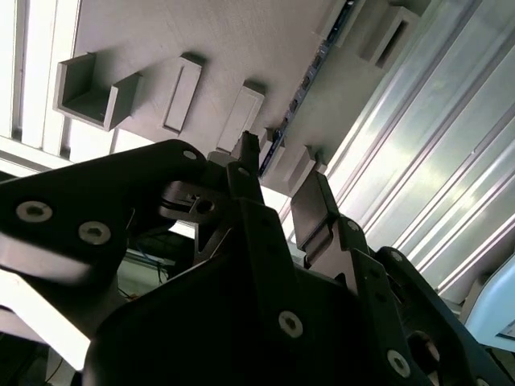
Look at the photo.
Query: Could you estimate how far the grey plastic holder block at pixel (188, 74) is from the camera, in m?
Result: Close to 0.221m.
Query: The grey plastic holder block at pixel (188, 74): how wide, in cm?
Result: The grey plastic holder block at pixel (188, 74): about 1.5cm.
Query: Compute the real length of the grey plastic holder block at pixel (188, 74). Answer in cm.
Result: 5.3cm.
